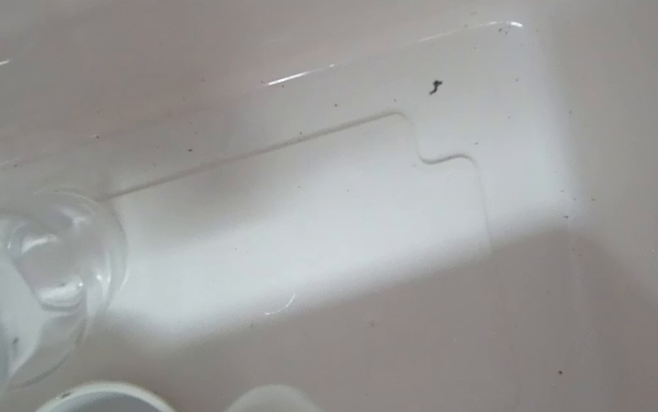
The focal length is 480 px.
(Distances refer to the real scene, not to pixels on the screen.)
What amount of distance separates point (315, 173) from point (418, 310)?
0.204ft

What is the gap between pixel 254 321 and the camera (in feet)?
0.570

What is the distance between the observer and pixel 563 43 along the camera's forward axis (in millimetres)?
173

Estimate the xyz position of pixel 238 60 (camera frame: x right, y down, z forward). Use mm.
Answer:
(-32, -46, 163)

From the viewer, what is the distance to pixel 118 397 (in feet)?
0.514

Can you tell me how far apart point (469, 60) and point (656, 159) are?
6.4 cm

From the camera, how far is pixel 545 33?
17.5 centimetres

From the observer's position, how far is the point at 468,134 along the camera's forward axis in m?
0.179

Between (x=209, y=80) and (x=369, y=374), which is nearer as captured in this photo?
(x=209, y=80)

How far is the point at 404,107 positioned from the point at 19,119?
0.133m

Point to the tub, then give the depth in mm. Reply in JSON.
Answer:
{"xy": [351, 213], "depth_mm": 175}

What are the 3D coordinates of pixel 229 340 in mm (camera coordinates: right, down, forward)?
(-38, 47, 173)

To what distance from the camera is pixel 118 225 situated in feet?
0.533

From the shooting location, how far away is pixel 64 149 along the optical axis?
0.157m

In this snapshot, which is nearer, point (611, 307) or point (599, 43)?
point (599, 43)

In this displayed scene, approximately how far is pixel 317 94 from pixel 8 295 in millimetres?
111

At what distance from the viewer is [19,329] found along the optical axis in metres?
0.096
